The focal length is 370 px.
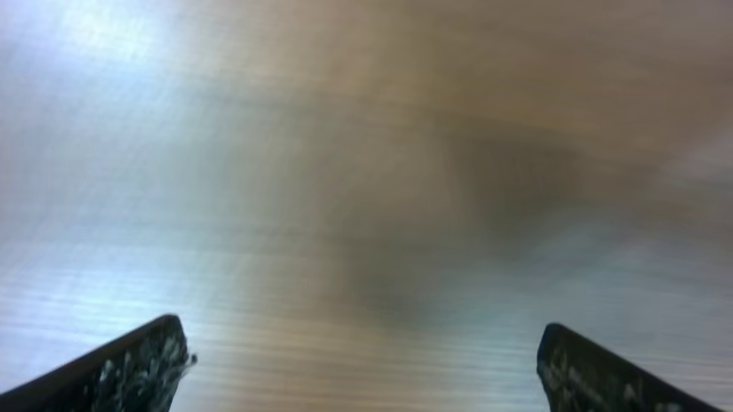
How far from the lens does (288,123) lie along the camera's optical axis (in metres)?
0.191

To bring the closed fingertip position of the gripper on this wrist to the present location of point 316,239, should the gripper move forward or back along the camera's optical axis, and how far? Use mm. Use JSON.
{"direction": "forward", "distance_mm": 112}

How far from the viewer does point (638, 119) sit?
21.6cm

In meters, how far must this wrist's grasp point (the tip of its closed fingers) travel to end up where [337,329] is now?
0.135

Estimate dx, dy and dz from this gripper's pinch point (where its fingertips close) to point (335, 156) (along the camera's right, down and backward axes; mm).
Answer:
(-16, -61, -103)

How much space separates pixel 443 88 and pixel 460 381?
0.186 meters

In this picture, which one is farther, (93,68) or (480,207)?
(480,207)

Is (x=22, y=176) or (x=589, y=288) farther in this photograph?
(x=589, y=288)

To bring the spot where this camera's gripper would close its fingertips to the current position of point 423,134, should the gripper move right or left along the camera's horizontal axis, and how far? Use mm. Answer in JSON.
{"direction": "right", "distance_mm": 31}

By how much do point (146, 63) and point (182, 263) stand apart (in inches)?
4.05

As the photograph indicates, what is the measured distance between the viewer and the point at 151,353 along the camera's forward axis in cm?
8.0

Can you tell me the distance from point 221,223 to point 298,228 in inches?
1.60

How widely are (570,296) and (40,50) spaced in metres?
0.319

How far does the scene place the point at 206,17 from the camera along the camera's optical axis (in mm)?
174

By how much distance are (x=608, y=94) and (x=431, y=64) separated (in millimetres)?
106

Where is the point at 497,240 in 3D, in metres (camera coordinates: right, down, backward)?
(0.078, 0.020, -0.223)

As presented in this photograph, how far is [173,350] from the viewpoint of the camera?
0.294 feet

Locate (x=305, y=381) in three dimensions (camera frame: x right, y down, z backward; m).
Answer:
(-0.039, 0.109, -0.229)

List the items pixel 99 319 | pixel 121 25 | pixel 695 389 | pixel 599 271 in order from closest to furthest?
pixel 121 25 → pixel 99 319 → pixel 599 271 → pixel 695 389

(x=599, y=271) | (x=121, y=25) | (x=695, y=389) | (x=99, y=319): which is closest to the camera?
(x=121, y=25)

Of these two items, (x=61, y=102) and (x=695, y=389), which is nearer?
(x=61, y=102)

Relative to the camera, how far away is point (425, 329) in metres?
0.231

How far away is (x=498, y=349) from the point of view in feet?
0.796

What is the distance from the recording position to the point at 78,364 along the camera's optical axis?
65 mm

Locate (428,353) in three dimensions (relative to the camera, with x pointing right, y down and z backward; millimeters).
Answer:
(39, 93, -236)

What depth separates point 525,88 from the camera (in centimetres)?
20.2

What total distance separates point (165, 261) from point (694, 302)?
34.2cm
